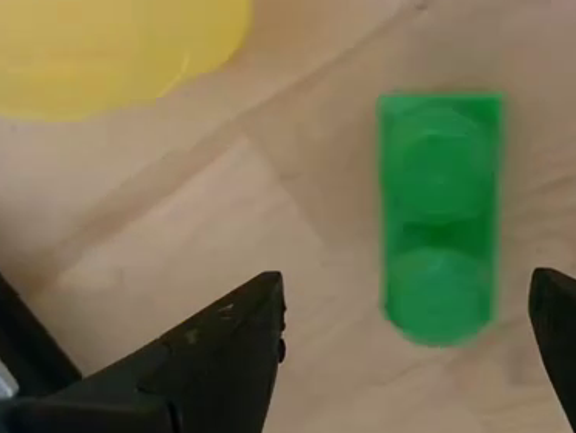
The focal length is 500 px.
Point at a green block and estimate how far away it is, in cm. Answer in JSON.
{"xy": [439, 218], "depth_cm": 11.4}
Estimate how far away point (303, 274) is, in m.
0.16
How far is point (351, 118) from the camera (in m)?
0.14
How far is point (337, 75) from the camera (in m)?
0.14
